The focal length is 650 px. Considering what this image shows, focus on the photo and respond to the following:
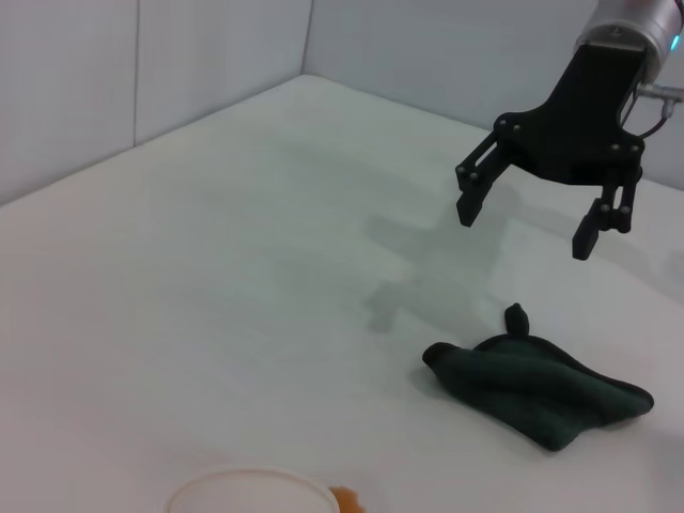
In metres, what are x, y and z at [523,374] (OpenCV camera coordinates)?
(0.116, 0.071, 0.405)

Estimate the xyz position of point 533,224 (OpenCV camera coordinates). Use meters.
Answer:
(0.204, -0.035, 0.670)

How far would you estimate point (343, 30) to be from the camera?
2.963 ft

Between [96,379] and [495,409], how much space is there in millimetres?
239

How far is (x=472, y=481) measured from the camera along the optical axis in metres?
0.368

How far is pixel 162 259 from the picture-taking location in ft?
1.599

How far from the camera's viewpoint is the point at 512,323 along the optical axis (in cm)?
49.7

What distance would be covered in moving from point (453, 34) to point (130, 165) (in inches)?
18.49

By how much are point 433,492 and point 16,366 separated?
0.243 meters

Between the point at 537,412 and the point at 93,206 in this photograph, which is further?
the point at 93,206

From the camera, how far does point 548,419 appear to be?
15.67 inches

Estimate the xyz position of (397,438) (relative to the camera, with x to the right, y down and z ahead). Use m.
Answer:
(0.036, 0.105, 0.383)

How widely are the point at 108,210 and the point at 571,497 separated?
393 millimetres

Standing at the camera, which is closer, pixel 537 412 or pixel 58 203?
pixel 537 412

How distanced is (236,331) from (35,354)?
0.395 ft

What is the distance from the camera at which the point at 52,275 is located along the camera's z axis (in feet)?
1.464

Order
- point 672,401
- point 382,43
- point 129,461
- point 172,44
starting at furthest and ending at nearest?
1. point 382,43
2. point 172,44
3. point 672,401
4. point 129,461

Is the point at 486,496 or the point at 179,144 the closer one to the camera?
the point at 486,496

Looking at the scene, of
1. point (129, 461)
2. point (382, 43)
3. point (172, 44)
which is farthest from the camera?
point (382, 43)

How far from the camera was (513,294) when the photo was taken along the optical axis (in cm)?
54.6

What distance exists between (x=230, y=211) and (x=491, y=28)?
0.460 m

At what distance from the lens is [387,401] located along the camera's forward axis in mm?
407

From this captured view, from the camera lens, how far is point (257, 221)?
56.1 cm
